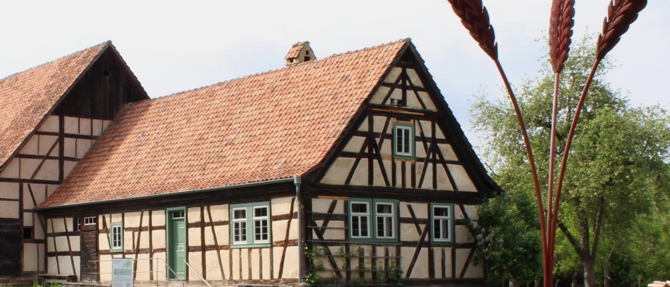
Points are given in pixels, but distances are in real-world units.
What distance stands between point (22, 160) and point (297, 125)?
1023 centimetres

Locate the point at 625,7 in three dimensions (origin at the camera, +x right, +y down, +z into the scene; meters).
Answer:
(1.20, -0.56, 4.62)

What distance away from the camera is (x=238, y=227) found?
26.6m

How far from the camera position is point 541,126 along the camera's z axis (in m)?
41.0

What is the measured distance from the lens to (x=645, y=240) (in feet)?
202

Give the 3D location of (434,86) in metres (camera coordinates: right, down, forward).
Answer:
(2.52, -1.43, 27.86)

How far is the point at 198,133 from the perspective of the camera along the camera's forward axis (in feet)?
101

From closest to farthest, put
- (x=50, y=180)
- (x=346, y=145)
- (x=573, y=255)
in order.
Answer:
(x=346, y=145) < (x=50, y=180) < (x=573, y=255)

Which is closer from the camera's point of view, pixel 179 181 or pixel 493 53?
pixel 493 53

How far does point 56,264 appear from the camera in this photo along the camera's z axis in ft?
107

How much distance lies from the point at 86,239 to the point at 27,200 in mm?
3078

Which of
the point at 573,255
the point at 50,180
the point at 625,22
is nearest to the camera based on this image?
the point at 625,22

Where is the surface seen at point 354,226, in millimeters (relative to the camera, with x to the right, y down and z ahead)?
(472, 1978, 26071)

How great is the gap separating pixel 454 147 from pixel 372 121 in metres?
2.97

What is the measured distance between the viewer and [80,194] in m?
31.7

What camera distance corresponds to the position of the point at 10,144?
33387 mm

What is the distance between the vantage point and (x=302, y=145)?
26.2 m

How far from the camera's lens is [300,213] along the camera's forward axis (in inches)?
975

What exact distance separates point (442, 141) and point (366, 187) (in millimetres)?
2995

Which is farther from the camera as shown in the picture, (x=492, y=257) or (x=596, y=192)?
(x=596, y=192)

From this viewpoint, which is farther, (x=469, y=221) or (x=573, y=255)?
(x=573, y=255)

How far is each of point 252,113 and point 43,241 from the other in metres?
8.52

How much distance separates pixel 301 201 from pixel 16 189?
11.9 m
